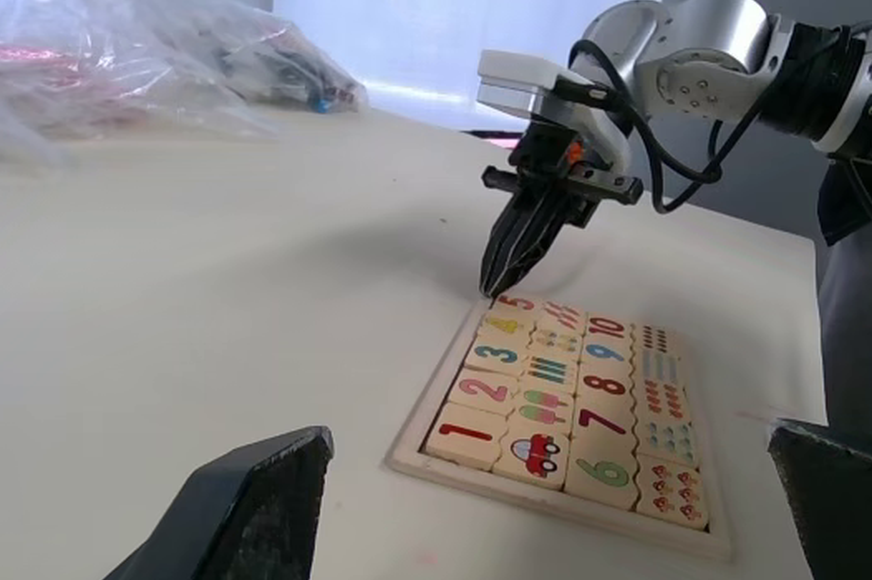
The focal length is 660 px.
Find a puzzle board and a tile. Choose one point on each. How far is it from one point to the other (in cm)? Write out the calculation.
Puzzle board: at (559, 410), depth ≈ 29.3 cm
Tile: at (466, 435), depth ≈ 25.7 cm
Difference across the image ≈ 4.1 cm
Depth difference = 29.3 - 25.7 = 3.6 cm
Distance = sqrt(difference across the image^2 + depth difference^2) = sqrt(4.1^2 + 3.6^2) = 5.5 cm
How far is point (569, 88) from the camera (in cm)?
33.9
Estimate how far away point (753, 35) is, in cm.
35.2
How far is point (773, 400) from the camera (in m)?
0.363
